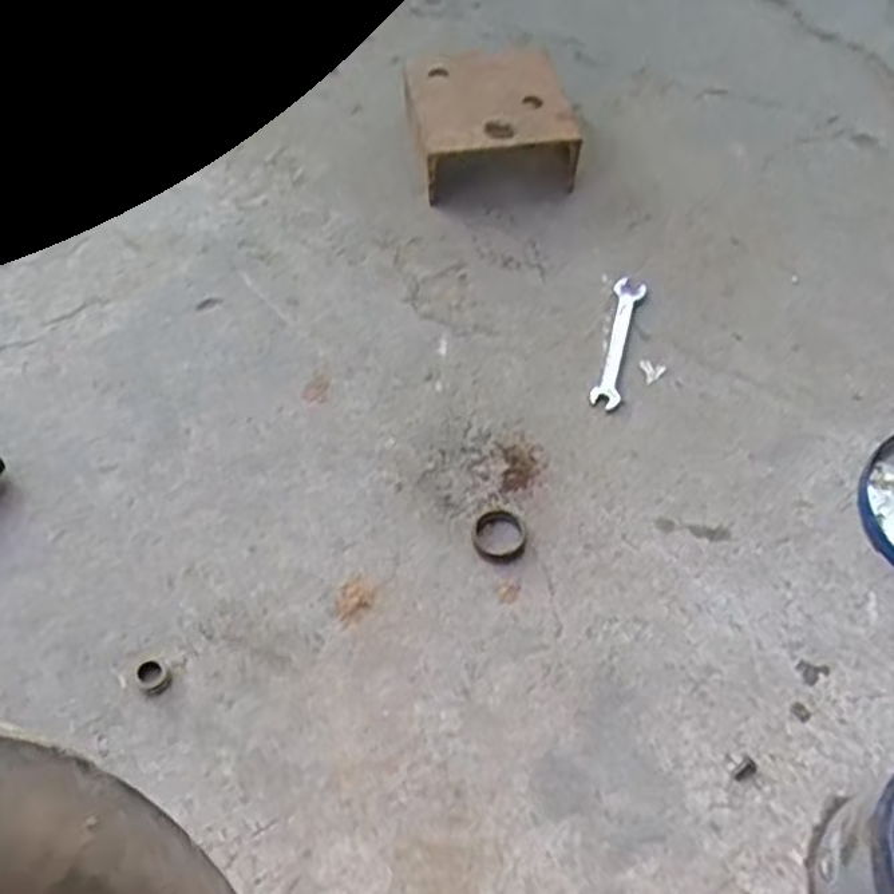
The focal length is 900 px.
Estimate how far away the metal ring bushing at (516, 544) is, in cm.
53.4
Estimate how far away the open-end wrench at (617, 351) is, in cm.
63.0
